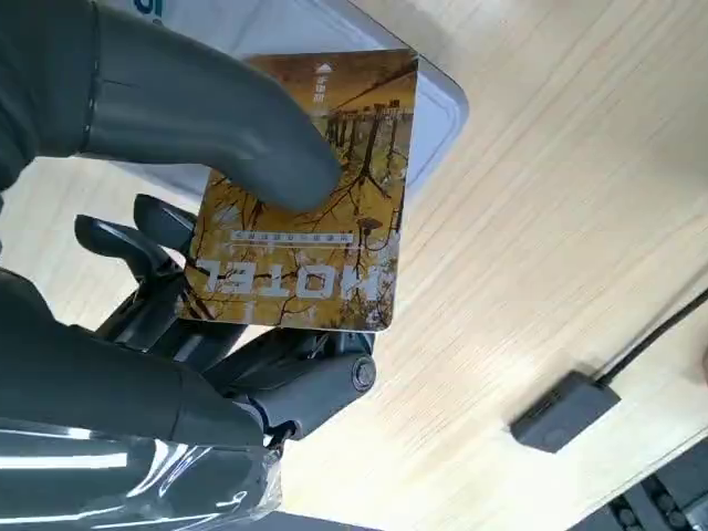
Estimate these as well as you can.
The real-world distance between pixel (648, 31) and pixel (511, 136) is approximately 71 mm.
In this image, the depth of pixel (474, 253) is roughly 260 mm.
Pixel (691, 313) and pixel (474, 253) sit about 198 mm from each other.
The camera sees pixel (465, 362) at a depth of 311 mm.
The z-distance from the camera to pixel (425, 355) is 297 mm.
